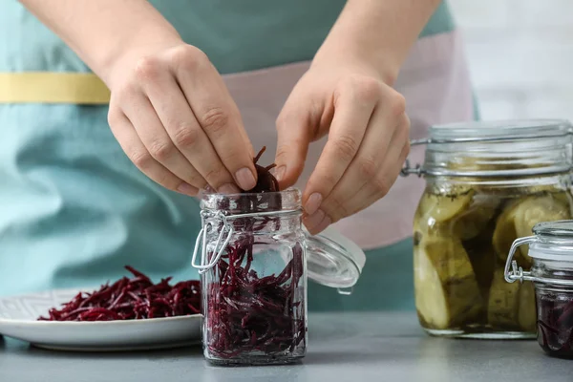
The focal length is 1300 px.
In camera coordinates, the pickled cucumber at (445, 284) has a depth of 38.9in.
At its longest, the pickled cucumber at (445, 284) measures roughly 2.7in.
